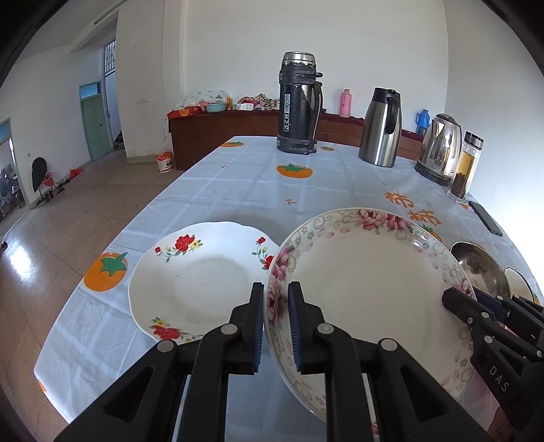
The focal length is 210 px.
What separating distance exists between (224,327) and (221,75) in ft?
9.94

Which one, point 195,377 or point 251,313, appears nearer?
point 195,377

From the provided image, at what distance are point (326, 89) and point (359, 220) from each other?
2.59 metres

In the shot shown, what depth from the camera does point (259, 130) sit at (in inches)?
83.55

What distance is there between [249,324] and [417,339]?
13.2 centimetres

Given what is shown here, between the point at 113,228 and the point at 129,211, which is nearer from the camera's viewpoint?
the point at 113,228

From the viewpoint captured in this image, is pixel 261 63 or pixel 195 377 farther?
pixel 261 63

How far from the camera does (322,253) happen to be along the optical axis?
0.15 metres

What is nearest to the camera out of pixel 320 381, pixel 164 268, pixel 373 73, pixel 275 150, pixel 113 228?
pixel 320 381

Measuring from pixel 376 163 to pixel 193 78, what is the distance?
9.555ft

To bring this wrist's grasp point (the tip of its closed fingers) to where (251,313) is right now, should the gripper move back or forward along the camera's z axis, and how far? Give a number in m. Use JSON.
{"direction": "back", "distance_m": 0.040}

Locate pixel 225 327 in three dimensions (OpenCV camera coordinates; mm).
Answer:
(-19, 37, 75)

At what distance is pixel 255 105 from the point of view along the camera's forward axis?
2146 millimetres

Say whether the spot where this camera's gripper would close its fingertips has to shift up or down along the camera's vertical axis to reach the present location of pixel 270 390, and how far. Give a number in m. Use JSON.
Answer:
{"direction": "down", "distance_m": 0.096}

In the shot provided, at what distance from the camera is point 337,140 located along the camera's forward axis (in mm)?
2047

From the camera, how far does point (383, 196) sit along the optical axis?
0.41 meters

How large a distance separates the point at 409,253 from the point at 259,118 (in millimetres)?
2298

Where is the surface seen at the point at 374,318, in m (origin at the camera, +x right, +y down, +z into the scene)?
(0.073, 0.061, 0.132)

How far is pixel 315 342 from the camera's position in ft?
0.23

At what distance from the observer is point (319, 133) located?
203.6cm

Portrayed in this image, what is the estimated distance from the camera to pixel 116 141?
410.7cm

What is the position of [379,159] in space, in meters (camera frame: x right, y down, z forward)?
(0.333, -0.235, 0.571)

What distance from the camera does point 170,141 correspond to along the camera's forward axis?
259.1 cm

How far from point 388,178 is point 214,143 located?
2.29 metres

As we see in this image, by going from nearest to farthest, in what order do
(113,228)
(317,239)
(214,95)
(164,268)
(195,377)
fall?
(195,377) → (317,239) → (164,268) → (113,228) → (214,95)

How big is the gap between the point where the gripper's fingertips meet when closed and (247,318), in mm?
45

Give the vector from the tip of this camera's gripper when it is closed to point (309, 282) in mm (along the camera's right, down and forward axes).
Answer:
(25, -1, 12)
